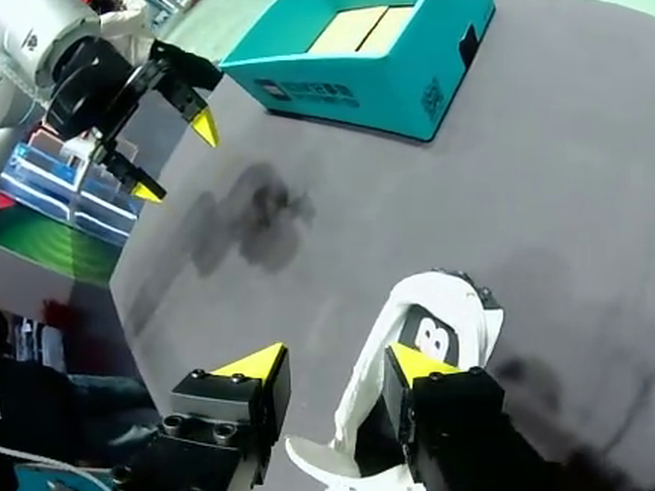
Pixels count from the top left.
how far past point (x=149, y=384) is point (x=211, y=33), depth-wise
3.270 m

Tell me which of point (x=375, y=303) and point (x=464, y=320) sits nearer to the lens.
point (x=464, y=320)

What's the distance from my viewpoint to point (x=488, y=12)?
0.343 m

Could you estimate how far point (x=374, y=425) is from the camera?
0.287 m

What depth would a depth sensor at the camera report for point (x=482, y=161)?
0.312 m

